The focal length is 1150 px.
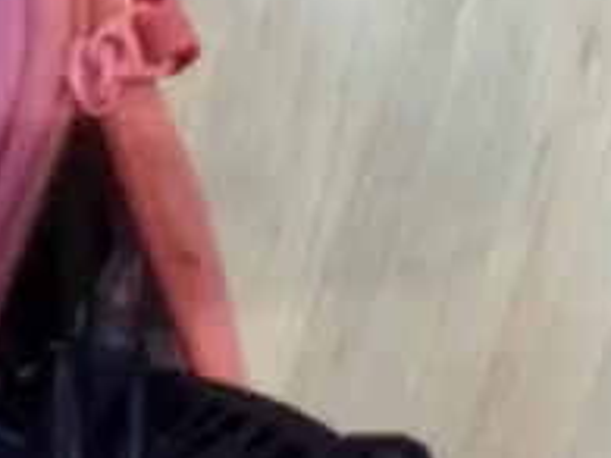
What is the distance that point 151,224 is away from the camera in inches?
7.72

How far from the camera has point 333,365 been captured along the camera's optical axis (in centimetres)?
31.2

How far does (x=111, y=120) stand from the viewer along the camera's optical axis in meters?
0.191

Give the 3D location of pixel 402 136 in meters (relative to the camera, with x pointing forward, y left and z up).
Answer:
(0.315, -0.024, 0.024)

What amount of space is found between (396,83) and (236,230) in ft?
0.190

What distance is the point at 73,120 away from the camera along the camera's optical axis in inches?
7.46

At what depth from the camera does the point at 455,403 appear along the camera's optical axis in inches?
12.93

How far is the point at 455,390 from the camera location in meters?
0.328

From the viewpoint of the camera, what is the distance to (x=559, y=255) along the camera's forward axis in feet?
1.109

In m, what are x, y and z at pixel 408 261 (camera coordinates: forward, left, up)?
(0.319, -0.027, -0.009)

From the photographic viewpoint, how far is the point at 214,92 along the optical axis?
292 mm

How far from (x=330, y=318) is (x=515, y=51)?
0.287 feet

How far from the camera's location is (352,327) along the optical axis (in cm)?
31.3

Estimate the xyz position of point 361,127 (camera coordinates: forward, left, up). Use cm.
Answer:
(31.0, -1.4, 2.6)
